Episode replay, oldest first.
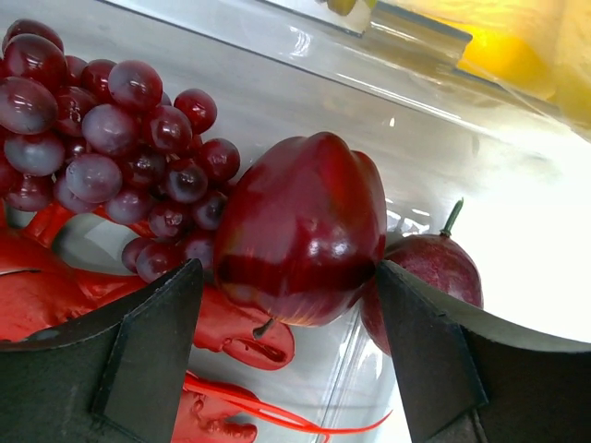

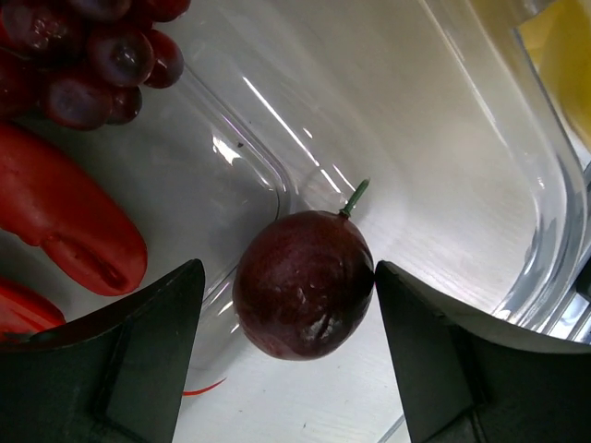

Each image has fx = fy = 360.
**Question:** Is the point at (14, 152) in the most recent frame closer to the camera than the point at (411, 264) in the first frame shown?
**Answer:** Yes

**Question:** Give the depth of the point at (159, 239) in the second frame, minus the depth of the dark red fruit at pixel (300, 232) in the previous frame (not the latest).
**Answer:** 3.5 cm

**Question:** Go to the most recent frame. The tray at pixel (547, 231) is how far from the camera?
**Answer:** 24.8 cm

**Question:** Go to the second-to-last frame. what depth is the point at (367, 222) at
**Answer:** 14.2 cm

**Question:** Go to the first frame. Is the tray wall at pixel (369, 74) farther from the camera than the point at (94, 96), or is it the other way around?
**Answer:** The tray wall at pixel (369, 74)

